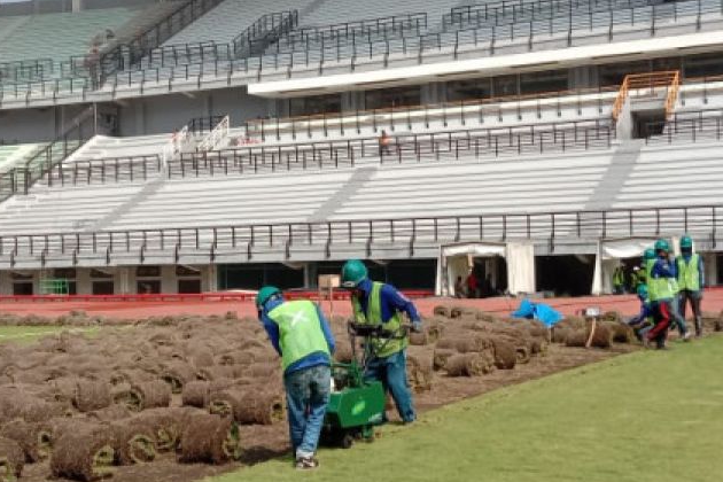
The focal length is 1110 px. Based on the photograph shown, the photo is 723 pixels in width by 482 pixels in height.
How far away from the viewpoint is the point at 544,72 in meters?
48.5

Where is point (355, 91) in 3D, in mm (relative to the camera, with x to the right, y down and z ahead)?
(-295, -7002, 51979)

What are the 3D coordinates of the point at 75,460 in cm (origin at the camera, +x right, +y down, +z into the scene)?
(-239, 183, 929)

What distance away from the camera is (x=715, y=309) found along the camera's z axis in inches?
972

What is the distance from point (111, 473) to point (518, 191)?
3024 centimetres

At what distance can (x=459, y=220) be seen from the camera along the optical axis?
119ft

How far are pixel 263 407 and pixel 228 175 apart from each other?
117ft

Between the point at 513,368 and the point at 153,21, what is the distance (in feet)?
175

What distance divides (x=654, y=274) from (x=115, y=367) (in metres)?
8.71

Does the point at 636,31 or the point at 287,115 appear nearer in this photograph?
the point at 636,31

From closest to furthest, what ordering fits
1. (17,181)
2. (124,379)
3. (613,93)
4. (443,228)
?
(124,379), (443,228), (613,93), (17,181)

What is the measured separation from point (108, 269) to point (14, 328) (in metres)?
14.6

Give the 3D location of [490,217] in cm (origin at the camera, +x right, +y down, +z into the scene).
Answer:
(422, -77, 3633)

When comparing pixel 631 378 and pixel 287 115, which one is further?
pixel 287 115

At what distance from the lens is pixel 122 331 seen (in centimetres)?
2233

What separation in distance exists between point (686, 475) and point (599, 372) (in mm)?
6555

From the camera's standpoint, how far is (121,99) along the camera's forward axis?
188 feet

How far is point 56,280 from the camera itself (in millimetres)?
45012

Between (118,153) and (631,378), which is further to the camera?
(118,153)

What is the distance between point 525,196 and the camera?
38010 millimetres

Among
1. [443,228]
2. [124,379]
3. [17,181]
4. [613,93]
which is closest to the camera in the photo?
[124,379]

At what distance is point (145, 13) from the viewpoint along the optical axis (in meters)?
66.0

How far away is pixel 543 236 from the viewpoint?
112ft
